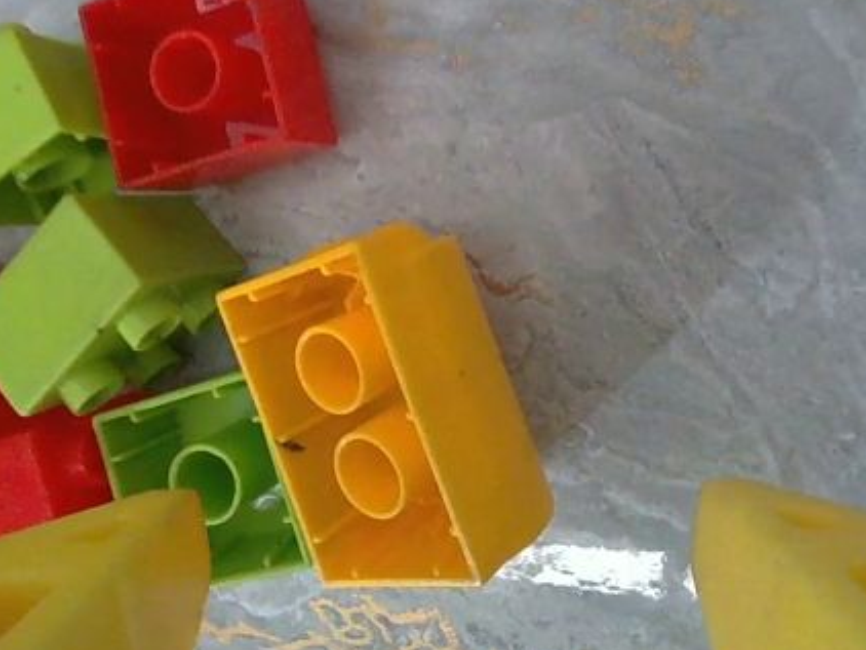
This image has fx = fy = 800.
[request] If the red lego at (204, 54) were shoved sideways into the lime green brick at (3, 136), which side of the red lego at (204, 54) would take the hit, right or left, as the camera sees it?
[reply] left
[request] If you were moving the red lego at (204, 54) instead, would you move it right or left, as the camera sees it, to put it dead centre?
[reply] right
